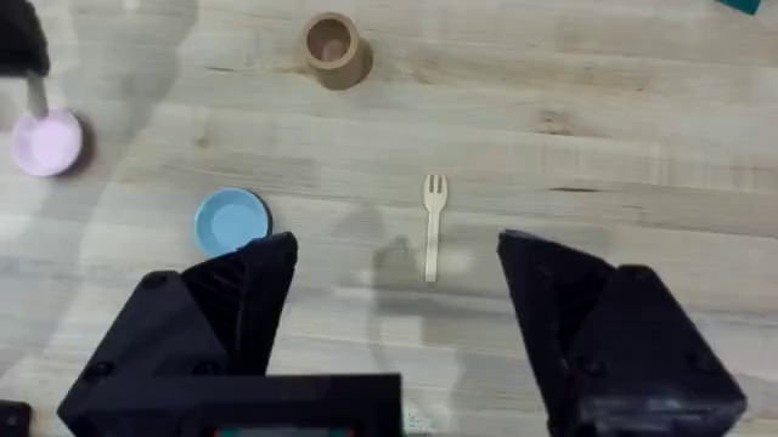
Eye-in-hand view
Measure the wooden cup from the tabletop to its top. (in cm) 5.7 cm.
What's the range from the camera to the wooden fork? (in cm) 47.5 cm.
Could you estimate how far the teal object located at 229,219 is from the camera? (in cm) 47.7 cm.
